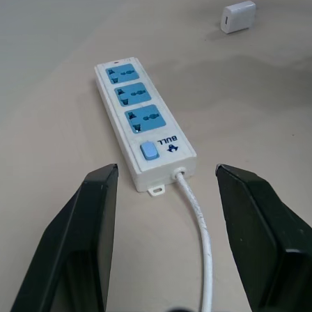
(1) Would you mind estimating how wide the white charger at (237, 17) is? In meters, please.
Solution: approx. 0.052 meters
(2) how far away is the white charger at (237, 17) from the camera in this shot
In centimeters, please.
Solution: approx. 39.1 centimeters
